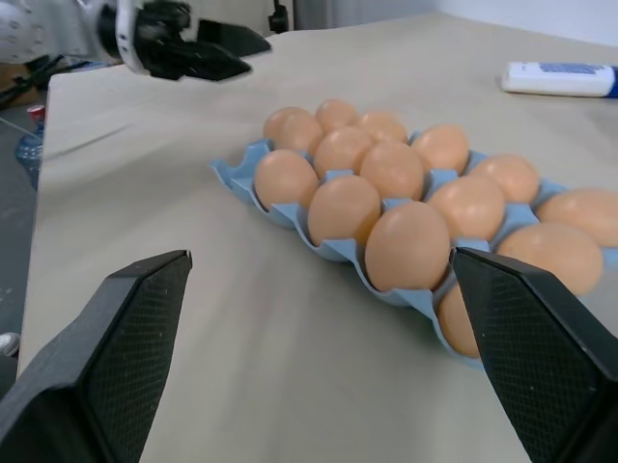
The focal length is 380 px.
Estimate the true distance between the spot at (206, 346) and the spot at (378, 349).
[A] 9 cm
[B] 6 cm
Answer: [A]
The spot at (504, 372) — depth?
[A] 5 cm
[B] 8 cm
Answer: [B]
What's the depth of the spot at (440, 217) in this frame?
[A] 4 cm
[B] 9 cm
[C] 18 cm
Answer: [C]
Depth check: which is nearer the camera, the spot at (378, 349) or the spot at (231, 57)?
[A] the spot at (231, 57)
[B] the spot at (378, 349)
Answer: [B]
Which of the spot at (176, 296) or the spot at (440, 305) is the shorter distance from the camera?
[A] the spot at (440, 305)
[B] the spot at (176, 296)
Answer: [B]
